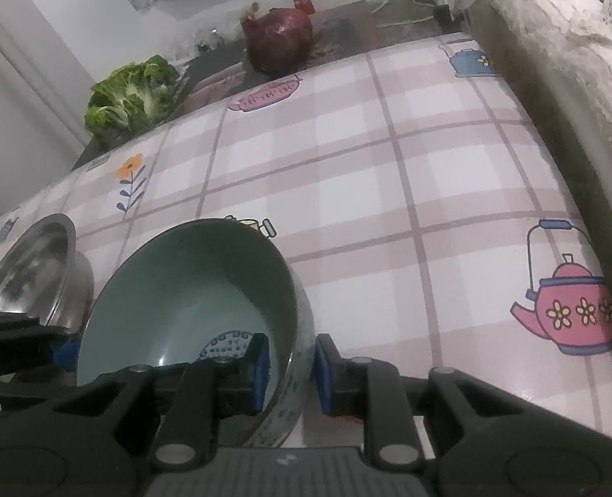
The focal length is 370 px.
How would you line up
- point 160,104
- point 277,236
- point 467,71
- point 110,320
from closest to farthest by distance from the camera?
point 110,320 → point 277,236 → point 467,71 → point 160,104

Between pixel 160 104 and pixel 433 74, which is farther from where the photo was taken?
pixel 160 104

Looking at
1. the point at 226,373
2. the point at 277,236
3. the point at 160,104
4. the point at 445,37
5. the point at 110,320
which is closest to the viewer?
the point at 226,373

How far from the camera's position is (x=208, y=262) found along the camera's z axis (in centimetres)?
17.2

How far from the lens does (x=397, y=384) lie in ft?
0.28

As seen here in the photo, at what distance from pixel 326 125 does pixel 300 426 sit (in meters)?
0.21

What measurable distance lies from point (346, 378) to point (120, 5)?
6.942ft

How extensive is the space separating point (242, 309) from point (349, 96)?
0.650 ft

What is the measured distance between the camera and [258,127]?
1.010 feet

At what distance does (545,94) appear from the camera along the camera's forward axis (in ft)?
0.70

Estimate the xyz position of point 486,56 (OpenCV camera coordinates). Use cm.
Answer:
(15.4, -16.1, 26.5)

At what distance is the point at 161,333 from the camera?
0.17 m

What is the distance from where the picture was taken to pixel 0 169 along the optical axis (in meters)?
1.13

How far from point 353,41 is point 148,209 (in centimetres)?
34.4

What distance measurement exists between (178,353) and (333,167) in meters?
0.15

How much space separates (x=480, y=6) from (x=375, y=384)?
38.5 cm

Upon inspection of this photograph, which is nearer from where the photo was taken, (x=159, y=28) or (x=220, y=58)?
(x=220, y=58)

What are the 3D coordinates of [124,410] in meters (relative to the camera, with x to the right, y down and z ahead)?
(-0.036, 0.033, 0.066)

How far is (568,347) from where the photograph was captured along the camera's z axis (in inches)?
5.28

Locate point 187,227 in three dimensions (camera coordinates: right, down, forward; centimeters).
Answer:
(-5.2, -0.9, 16.3)

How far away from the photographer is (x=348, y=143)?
0.25 m

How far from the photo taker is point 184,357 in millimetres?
172

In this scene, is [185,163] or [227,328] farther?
[185,163]
